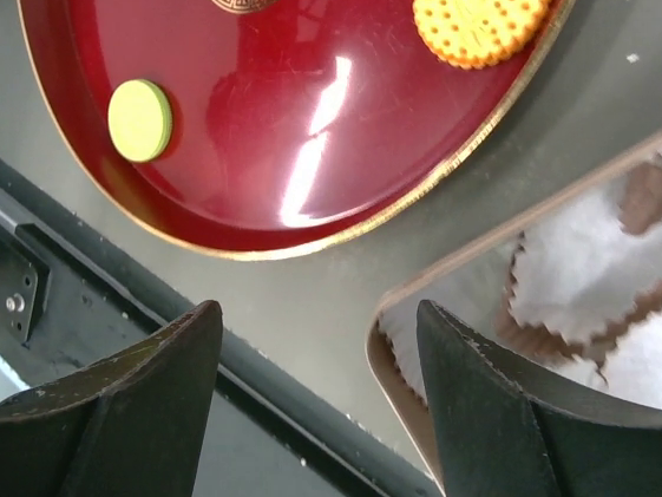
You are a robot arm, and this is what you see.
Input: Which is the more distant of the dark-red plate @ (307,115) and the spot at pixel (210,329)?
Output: dark-red plate @ (307,115)
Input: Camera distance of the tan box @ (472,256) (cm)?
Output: 16
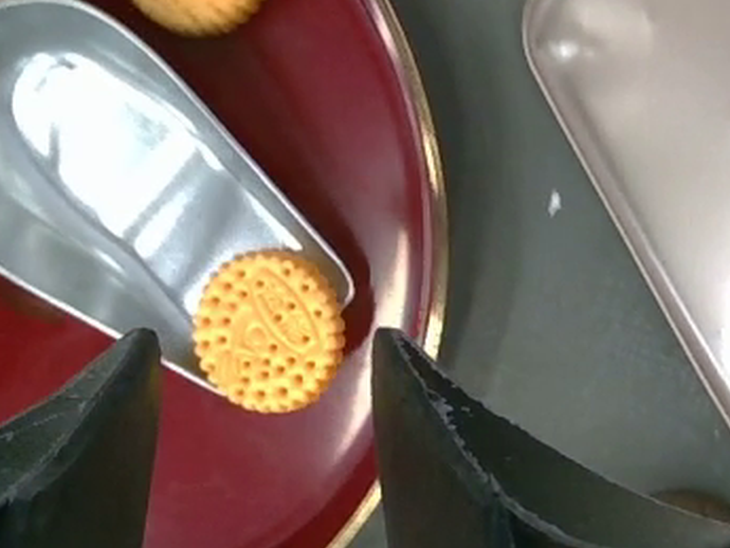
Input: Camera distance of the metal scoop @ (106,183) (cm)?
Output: 25
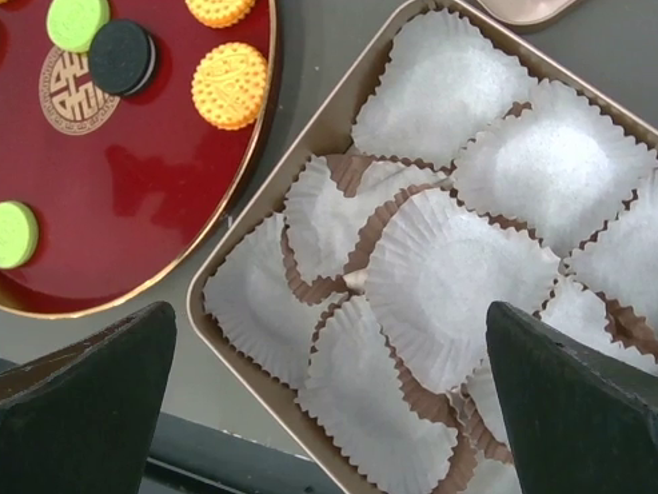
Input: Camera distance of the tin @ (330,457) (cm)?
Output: 23
